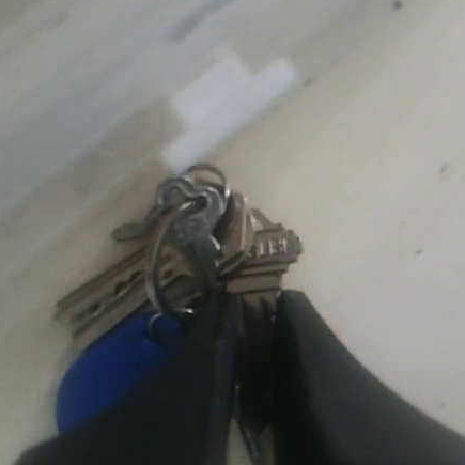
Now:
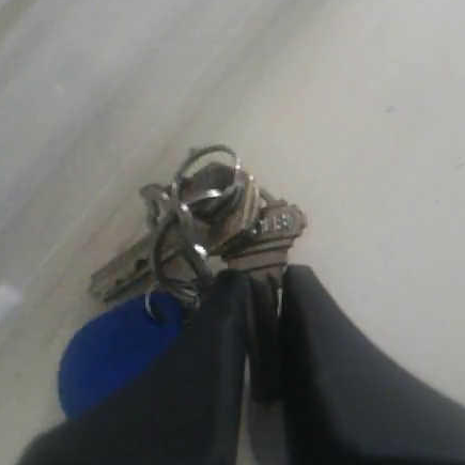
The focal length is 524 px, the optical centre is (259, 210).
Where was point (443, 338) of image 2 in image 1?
out of view
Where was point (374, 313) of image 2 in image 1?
out of view
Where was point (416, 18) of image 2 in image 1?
out of view
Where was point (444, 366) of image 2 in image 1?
out of view
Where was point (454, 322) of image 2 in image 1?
out of view
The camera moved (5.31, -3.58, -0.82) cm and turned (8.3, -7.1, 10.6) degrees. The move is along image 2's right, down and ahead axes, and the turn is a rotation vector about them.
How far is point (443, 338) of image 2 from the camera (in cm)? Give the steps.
Same point in image 1: out of view, so can't triangulate
Estimated depth ≈ 13.5 cm
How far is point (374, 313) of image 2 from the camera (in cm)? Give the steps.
Same point in image 1: out of view, so can't triangulate
Estimated depth ≈ 13.8 cm
